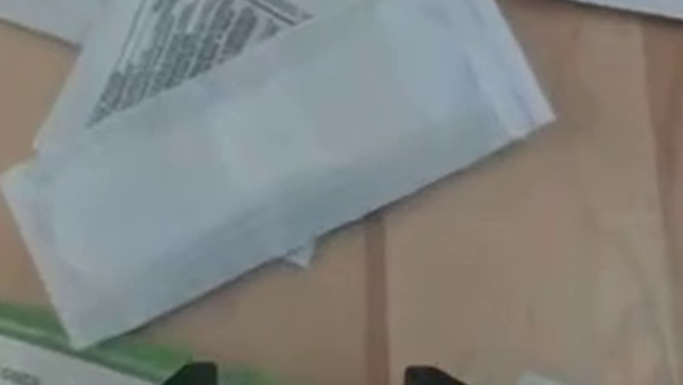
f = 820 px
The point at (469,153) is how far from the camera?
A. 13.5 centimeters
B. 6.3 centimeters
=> A
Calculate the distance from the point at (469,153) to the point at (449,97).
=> 1.0 centimeters.
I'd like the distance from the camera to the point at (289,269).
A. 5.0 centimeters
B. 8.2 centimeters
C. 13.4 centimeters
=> C
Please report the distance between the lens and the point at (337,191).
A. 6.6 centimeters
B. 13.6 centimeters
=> B
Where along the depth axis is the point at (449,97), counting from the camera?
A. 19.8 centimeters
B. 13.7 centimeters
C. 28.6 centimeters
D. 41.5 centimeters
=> B
